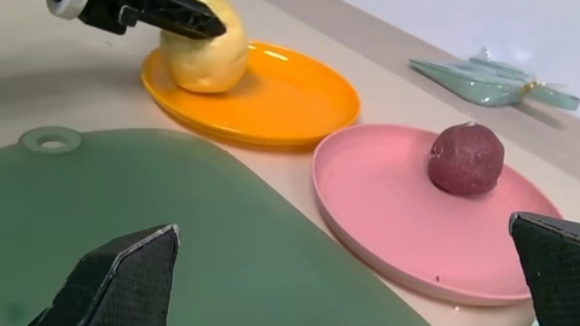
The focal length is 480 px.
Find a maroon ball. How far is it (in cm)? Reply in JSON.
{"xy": [465, 161], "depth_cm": 35.9}
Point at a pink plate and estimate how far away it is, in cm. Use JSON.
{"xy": [366, 180], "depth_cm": 37.2}
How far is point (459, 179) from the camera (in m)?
0.36
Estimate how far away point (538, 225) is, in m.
0.09
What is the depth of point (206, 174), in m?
0.33
